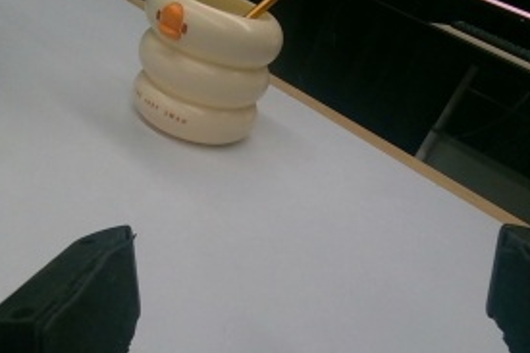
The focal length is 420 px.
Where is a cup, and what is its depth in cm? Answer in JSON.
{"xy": [209, 49], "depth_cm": 28.3}
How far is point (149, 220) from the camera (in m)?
0.243
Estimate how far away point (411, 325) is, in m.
0.250
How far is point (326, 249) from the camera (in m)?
0.282
